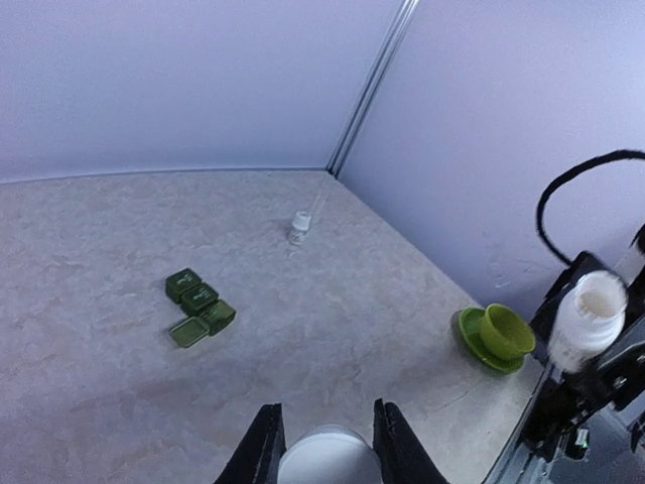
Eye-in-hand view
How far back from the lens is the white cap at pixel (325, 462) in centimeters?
7.8 centimetres
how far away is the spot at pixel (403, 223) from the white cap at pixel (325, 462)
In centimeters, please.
83.3 centimetres
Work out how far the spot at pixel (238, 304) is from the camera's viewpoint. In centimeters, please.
44.0 centimetres
